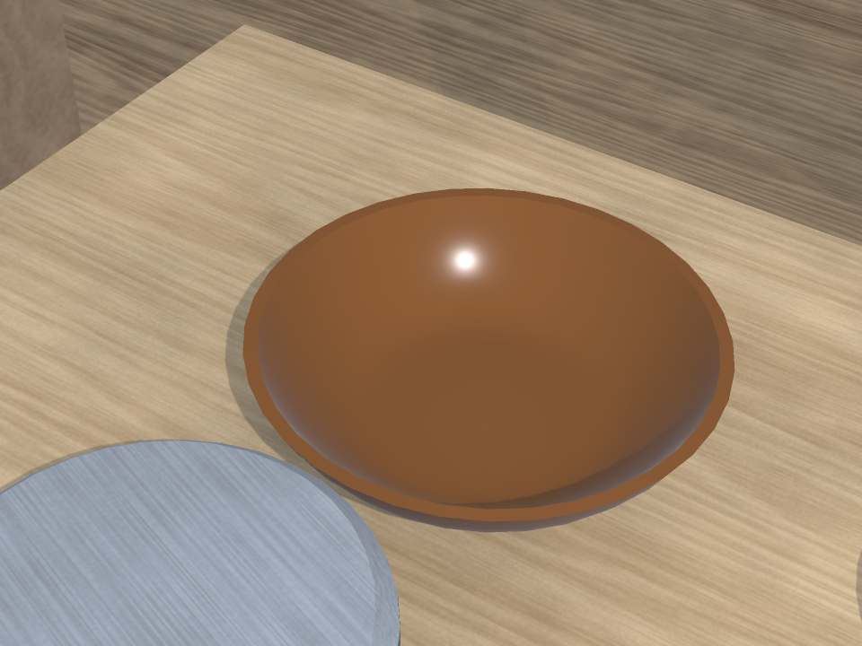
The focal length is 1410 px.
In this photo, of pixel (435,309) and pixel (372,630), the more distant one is pixel (435,309).
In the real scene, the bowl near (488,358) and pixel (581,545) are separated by 5.5 centimeters, point to point.
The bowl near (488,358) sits 32.8 centimeters from the camera.
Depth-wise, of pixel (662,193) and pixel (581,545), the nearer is pixel (581,545).
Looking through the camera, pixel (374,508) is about 29.9 centimeters away.
